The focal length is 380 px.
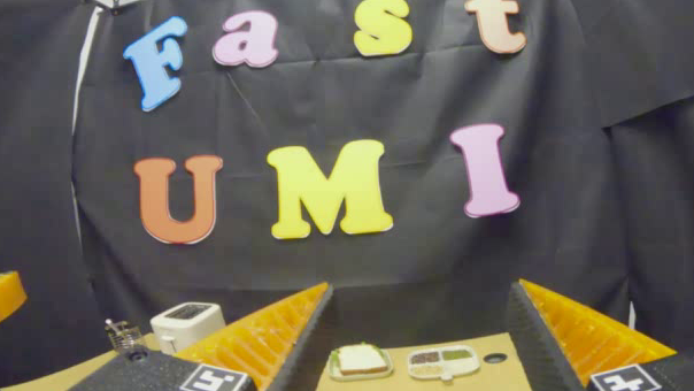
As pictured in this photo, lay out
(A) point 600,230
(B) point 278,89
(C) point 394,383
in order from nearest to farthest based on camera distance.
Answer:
1. (C) point 394,383
2. (A) point 600,230
3. (B) point 278,89

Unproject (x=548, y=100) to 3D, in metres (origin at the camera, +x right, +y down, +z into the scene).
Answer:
(0.638, -0.334, 1.017)

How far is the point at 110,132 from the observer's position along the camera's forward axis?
41.69 inches

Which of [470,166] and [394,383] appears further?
[470,166]

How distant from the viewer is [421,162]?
1076 mm

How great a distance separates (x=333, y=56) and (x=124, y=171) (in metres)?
0.826

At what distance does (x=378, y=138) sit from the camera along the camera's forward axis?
110.0cm

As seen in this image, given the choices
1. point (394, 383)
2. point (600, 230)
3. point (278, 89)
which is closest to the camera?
point (394, 383)

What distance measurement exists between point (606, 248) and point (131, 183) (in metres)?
1.513

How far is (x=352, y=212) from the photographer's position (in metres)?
1.085

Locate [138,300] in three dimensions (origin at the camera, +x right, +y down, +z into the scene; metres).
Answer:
(-0.692, 0.406, 1.026)

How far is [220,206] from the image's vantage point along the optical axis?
110.7 cm

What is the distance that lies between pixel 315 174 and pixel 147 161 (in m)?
0.565

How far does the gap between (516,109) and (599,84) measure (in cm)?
30.6

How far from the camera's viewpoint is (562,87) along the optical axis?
3.285ft

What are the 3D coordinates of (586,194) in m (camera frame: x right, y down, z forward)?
(0.716, 0.020, 0.954)

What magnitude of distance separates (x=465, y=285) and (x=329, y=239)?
426mm

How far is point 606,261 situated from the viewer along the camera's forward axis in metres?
0.923

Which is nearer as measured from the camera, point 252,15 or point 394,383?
point 394,383

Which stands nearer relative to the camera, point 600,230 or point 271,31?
point 600,230

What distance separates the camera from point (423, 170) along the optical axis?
1.071 meters

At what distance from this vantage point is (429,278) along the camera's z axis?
1037 mm

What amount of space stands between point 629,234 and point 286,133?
1.111 meters
